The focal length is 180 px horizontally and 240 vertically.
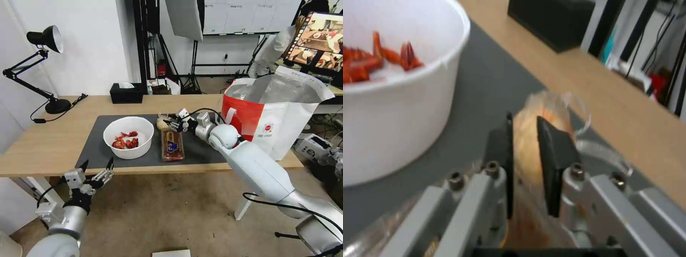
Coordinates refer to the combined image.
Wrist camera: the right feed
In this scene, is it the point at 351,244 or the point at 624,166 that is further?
the point at 624,166

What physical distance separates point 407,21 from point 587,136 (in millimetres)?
296

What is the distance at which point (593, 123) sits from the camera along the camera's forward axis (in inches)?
12.76

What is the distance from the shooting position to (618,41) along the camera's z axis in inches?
40.78

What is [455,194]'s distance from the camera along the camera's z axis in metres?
0.079

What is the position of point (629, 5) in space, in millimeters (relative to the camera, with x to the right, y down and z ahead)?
(577, -463, 910)

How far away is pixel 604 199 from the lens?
6.5 cm

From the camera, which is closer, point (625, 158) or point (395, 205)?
point (395, 205)

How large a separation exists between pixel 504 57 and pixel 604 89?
0.747ft

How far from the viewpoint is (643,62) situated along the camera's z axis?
4.515 ft

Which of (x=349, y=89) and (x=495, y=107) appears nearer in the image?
(x=349, y=89)

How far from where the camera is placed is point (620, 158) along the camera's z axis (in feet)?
0.891

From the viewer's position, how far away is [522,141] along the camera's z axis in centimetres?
19.6

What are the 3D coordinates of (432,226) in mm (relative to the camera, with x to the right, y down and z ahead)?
(-29, 26, 64)

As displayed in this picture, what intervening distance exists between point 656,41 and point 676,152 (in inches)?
49.66

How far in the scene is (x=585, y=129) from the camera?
0.295 meters

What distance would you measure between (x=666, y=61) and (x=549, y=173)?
8.963 feet

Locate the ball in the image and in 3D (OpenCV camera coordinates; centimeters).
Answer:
(557, 114), at (4.8, -1.2, 20.3)
